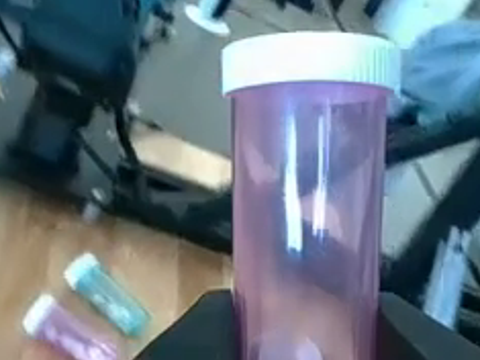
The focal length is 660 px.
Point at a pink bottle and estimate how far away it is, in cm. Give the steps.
Pixel: (307, 254)
Endpoints: (233, 258), (378, 258)
Span in the image = 378 - 233 = 145 px
Real span: about 2.2 cm
Depth = focal length * real span / span in the image = 660 * 2.2 / 145 = 10.0 cm
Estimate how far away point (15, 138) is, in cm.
54.6
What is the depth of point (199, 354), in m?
0.080
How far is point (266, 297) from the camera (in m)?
0.096
